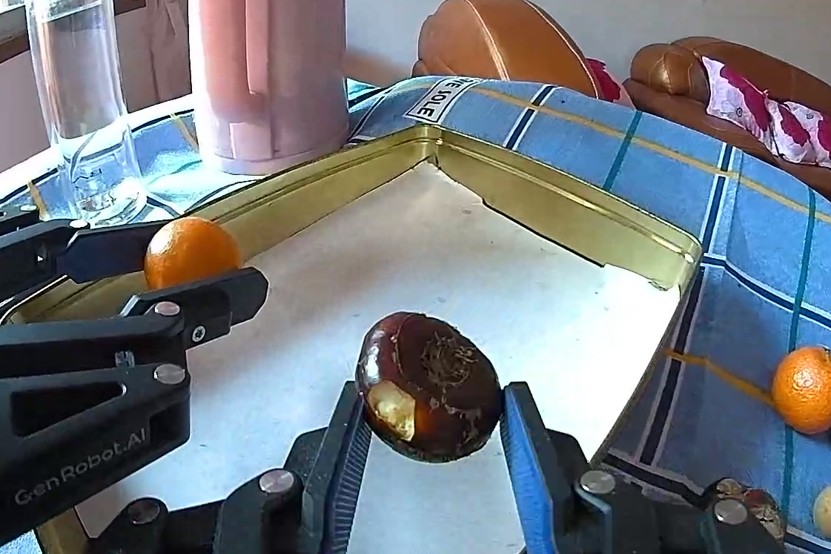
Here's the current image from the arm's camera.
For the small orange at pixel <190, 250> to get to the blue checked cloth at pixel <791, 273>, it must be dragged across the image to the right.
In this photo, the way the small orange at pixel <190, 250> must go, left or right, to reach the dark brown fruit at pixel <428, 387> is right.
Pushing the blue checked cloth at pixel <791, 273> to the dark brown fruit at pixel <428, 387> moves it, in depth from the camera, closer
